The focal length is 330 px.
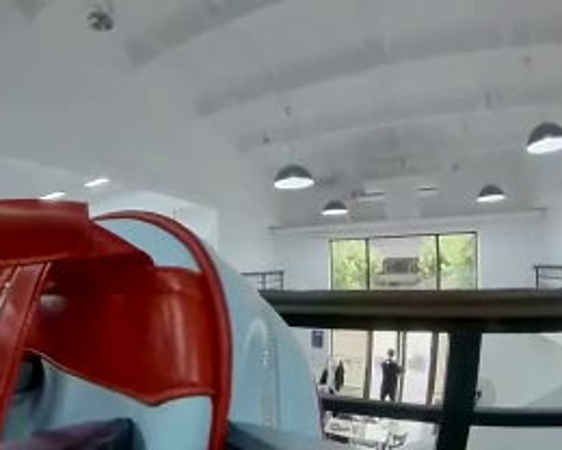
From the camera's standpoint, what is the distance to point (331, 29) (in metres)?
4.05

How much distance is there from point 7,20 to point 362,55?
4.47m

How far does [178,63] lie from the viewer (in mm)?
4280

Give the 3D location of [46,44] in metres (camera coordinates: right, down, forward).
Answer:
(-2.511, -2.203, 2.890)

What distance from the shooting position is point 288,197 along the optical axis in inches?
328.84

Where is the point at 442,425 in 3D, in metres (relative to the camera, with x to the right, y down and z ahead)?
(0.370, 0.409, 0.642)

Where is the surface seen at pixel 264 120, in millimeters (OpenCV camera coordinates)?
(-238, -1885, 5911)

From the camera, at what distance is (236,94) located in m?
5.15

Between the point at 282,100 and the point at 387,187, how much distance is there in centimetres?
330.7

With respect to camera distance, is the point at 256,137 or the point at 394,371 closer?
the point at 256,137

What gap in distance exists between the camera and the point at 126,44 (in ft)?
11.86

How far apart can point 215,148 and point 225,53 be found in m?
2.39

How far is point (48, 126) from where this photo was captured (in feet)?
10.94

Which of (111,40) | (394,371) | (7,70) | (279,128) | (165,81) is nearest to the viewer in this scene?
(7,70)

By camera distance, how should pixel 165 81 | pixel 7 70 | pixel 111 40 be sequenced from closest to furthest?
pixel 7 70 < pixel 111 40 < pixel 165 81

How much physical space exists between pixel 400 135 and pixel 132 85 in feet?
16.30

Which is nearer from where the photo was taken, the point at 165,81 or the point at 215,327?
the point at 215,327

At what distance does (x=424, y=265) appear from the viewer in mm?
8277

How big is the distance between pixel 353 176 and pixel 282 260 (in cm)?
284.1

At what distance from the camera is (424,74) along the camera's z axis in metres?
4.92

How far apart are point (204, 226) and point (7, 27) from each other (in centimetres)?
507.9

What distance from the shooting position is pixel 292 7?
3594 mm

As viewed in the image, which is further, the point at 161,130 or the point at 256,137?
the point at 256,137
